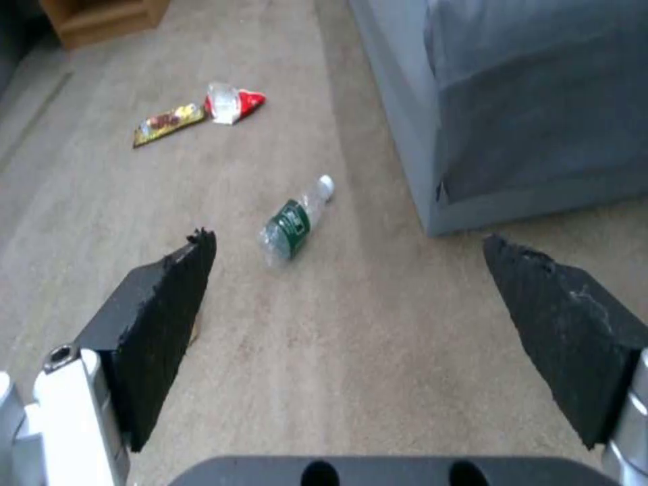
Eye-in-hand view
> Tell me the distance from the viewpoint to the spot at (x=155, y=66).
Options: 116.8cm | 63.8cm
116.8cm
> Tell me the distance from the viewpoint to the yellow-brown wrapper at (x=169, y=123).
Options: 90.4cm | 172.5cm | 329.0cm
90.4cm
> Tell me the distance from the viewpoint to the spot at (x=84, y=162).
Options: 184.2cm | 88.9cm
88.9cm
